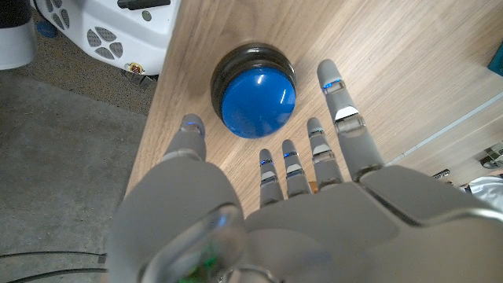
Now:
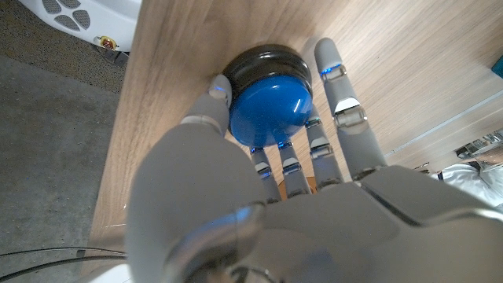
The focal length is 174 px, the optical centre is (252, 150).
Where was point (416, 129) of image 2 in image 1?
[424, 130]
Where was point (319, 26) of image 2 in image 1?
[312, 34]
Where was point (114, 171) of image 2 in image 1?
[142, 167]
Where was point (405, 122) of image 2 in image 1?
[409, 122]
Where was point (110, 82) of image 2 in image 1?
[134, 103]
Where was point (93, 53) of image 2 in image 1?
[121, 79]
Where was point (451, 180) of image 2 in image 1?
[482, 194]
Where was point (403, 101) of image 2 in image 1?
[403, 101]
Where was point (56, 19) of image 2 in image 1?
[96, 51]
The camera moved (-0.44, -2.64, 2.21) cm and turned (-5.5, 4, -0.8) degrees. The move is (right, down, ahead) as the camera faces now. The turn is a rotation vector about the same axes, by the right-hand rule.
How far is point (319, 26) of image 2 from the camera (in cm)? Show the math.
In image 1: (312, 34)
Lens distortion: small, but non-square pixels can throw off triangulation
Estimated depth: about 12.8 cm
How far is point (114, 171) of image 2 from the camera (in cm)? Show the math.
In image 1: (142, 167)
Lens distortion: small
Corrected for the turn = (142, 167) rotated by (5.5, -4, 0.8) degrees = (125, 149)
Disparity in y = 149 - 171 = -22 px
Pixels from centre = 149 - 150 = -1 px
Depth = (focal length * move down - pixels from centre * move ahead) / disparity = (174 * (-2.64) - (-1) * 2.21) / (-22) = (-459.36 - (-2.21)) / (-22) = -457.15 / (-22) = 20.8 cm
